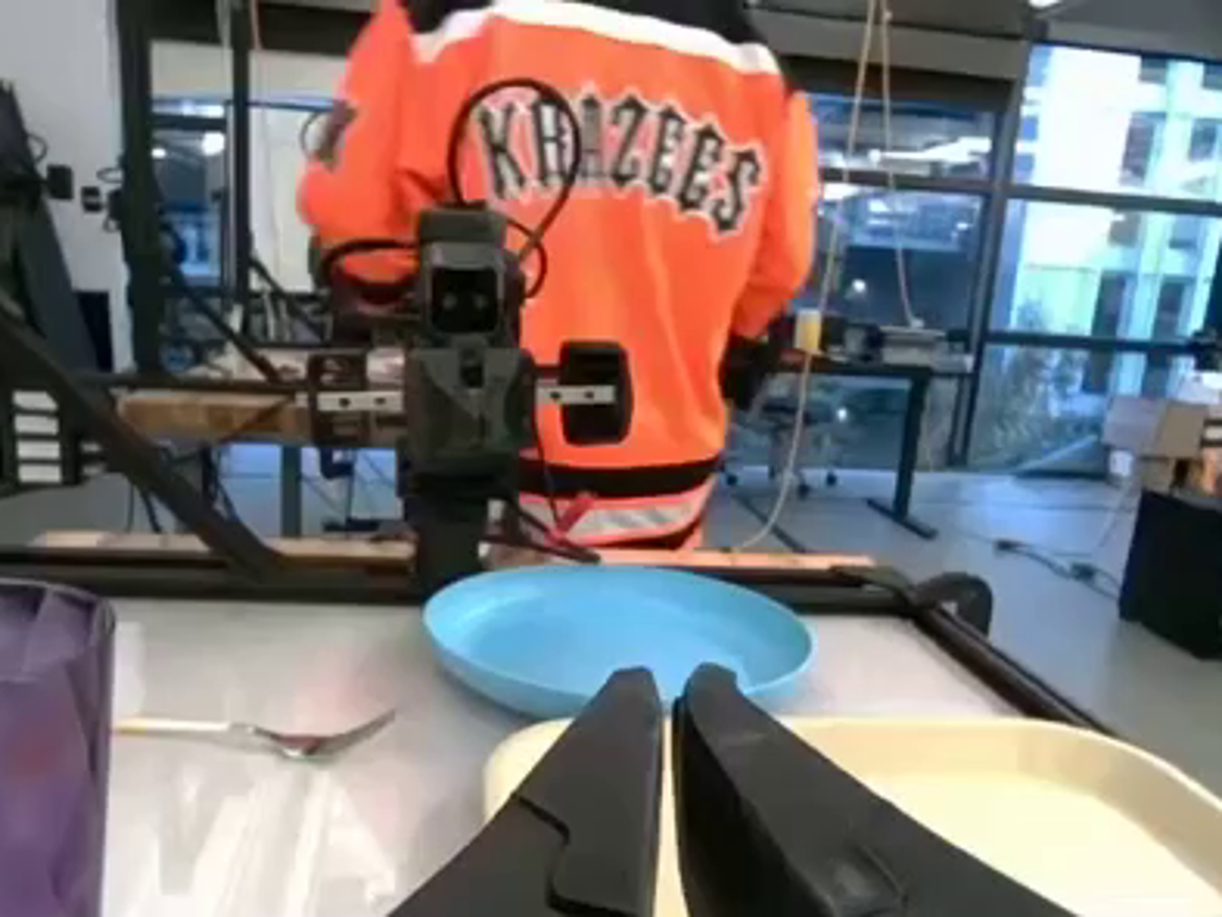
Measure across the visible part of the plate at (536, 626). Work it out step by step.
Actual size ≈ 23.7 cm
Opposite edges: (433, 641), (813, 641)
Apparent size = 813 − 433 = 380 px
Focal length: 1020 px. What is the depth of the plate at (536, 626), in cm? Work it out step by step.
Distance = focal length × actual size ÷ apparent size = 1020 × 23.7 ÷ 380 = 63.6 cm
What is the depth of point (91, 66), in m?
3.559
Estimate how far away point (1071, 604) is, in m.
3.604
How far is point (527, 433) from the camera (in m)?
0.612
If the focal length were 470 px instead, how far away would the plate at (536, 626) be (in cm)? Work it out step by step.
Distance = focal length × actual size ÷ apparent size = 470 × 23.7 ÷ 380 = 29.3 cm
